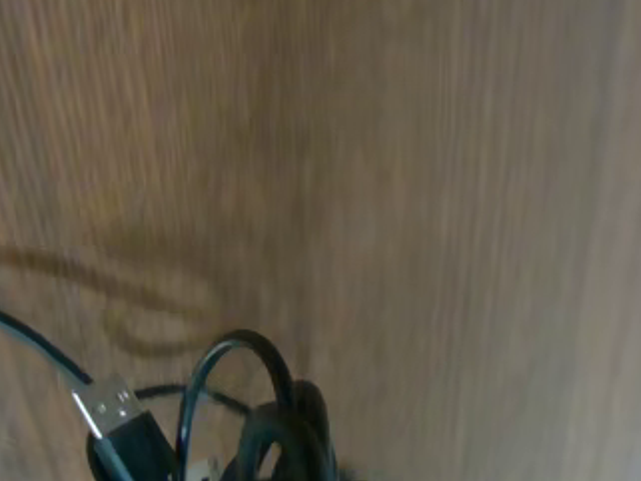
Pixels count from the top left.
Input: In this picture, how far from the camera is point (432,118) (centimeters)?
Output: Approximately 23.4 centimeters
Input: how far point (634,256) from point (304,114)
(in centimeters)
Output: Approximately 22.6 centimeters
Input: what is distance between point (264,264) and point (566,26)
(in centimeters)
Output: Approximately 15.6 centimeters
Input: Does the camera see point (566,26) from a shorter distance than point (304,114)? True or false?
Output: False
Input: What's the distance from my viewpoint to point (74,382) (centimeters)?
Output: Approximately 18.3 centimeters
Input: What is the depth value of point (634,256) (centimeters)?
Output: Approximately 34.2 centimeters
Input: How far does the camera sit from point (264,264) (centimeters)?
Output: Approximately 21.0 centimeters
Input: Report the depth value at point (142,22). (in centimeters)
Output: Approximately 16.9 centimeters
